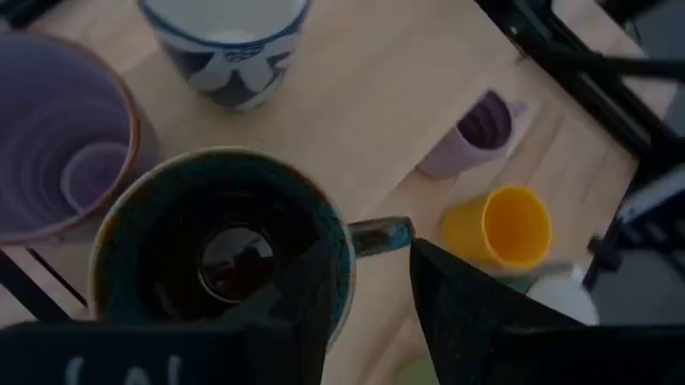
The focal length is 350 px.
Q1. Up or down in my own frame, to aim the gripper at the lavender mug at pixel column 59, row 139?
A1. up

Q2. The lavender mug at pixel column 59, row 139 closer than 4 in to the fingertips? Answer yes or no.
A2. no

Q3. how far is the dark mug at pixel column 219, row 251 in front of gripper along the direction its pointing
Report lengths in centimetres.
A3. 8.9 cm

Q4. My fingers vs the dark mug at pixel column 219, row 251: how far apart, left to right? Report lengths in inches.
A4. 3.4 in left

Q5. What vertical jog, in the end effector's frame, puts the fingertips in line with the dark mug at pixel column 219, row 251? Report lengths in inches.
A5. 1.9 in down

